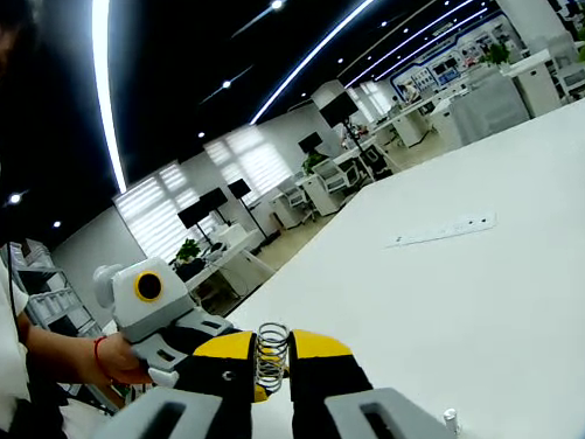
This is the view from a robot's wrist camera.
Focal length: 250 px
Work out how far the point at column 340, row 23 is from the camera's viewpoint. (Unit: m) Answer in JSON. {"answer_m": 3.1}
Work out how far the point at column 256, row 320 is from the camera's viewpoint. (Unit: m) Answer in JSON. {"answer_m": 0.6}
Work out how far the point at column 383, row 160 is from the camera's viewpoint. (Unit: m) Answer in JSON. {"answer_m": 4.2}
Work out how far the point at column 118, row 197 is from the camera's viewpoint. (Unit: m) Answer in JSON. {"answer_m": 3.9}
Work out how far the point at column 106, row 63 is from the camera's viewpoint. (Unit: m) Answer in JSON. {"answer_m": 1.3}
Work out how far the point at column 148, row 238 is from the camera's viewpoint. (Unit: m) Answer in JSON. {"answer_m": 4.0}
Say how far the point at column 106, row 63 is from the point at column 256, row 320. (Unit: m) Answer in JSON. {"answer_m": 2.2}
